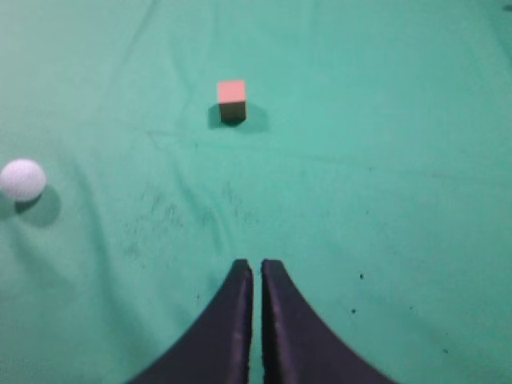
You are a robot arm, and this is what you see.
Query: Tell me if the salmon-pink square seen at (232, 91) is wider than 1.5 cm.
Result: yes
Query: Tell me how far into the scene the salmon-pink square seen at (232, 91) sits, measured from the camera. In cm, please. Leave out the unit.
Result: 44.2
